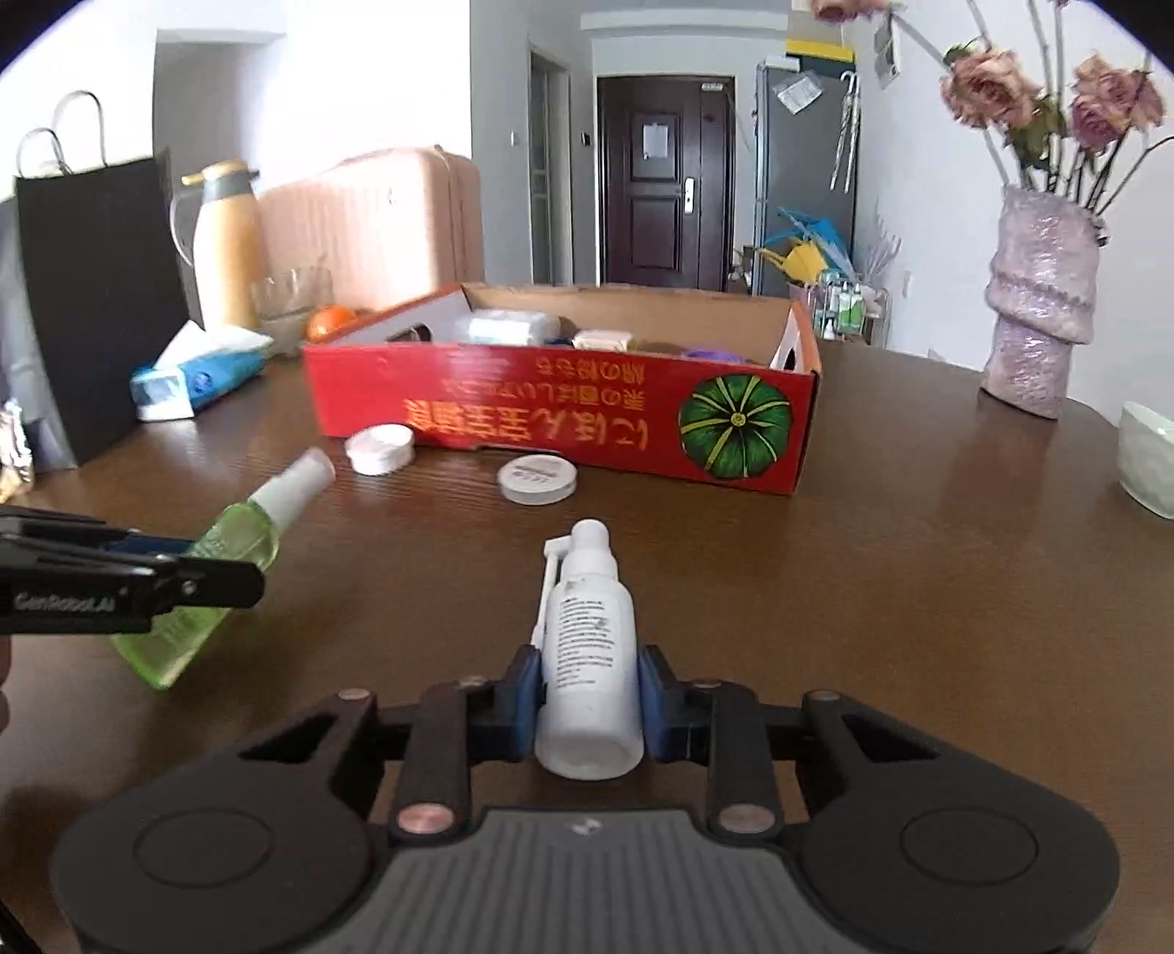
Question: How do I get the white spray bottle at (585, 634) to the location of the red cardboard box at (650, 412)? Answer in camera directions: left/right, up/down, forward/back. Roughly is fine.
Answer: right 1 inch, then up 3 inches, then forward 6 inches

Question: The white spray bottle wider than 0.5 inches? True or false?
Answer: true

